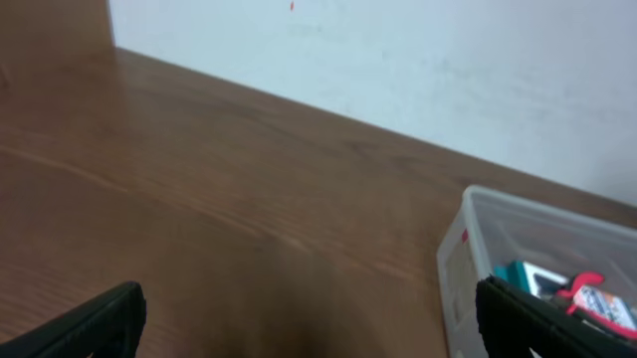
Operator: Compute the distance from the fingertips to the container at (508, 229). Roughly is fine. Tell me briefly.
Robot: About 36 centimetres.
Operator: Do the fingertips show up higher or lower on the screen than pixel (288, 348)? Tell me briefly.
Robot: The fingertips are higher in the camera image.
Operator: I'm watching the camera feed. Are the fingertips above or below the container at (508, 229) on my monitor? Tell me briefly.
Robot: In the photo, the fingertips are below the container at (508, 229).
